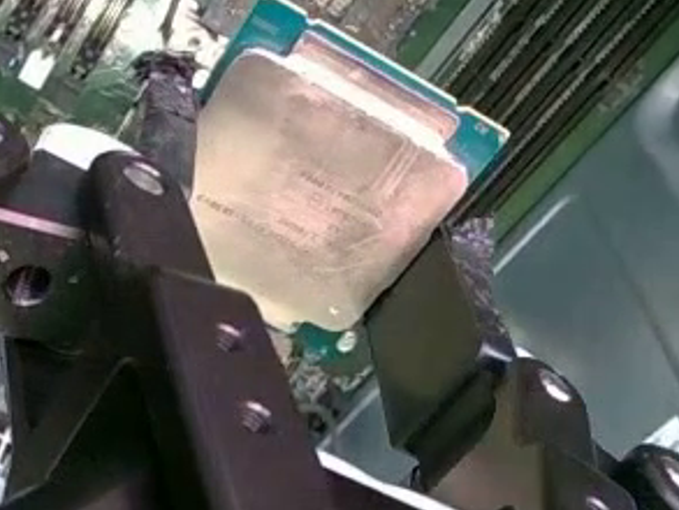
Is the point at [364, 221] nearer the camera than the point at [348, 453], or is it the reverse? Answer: The point at [364, 221] is the nearer one.
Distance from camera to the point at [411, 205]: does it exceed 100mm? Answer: Yep.
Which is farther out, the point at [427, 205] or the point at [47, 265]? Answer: That's the point at [427, 205].
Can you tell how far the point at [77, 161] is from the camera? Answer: 115mm or so.
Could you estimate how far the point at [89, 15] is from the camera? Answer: About 249mm from the camera.
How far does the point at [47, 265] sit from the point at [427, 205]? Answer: It's about 67mm.
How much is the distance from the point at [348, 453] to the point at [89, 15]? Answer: Approximately 167mm.
